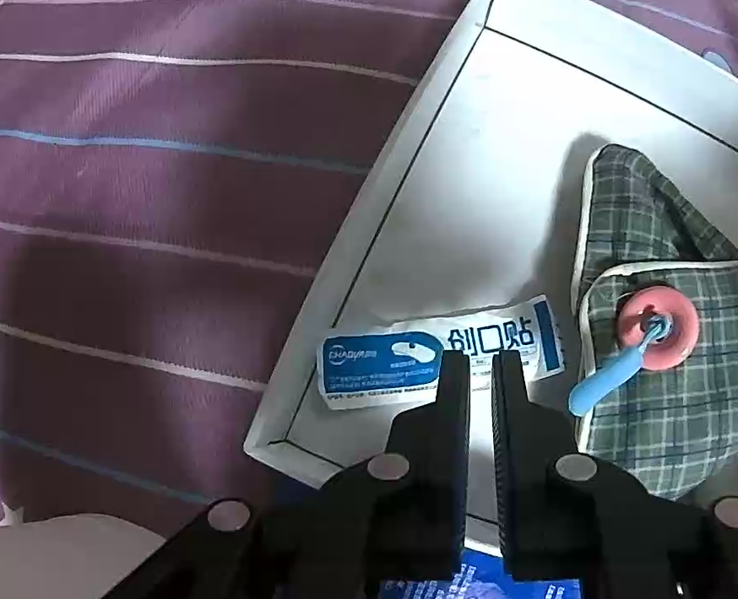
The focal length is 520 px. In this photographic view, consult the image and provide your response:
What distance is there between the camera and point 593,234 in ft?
0.498

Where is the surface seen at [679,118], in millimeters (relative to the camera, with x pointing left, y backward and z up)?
(-140, -194, 81)

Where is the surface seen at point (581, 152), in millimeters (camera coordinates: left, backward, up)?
(-85, -190, 59)

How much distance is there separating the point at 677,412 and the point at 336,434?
10.6 centimetres

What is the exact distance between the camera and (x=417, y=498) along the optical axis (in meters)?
0.081

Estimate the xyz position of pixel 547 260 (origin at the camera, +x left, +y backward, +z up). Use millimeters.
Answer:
(-64, -180, 14)

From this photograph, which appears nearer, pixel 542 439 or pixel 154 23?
pixel 542 439

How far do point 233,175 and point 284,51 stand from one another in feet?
0.202

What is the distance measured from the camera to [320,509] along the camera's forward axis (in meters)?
0.077

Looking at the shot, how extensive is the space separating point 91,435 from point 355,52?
0.186 meters

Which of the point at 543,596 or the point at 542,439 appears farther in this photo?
the point at 543,596

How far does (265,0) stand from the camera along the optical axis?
0.694 ft

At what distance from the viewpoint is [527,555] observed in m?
0.069

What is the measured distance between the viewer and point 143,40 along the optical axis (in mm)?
207

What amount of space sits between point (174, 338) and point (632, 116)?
207 mm

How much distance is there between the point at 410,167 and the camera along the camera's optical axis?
0.188m

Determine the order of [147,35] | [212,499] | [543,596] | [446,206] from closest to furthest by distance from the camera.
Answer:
[543,596] < [212,499] < [446,206] < [147,35]

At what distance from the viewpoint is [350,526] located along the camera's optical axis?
7.3 cm

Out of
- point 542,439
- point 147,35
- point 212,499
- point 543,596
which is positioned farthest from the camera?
point 147,35

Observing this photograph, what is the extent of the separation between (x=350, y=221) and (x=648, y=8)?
8.39 inches

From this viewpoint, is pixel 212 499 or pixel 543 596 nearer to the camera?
pixel 543 596

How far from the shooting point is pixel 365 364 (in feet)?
0.528

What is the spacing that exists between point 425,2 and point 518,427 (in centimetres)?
20.0
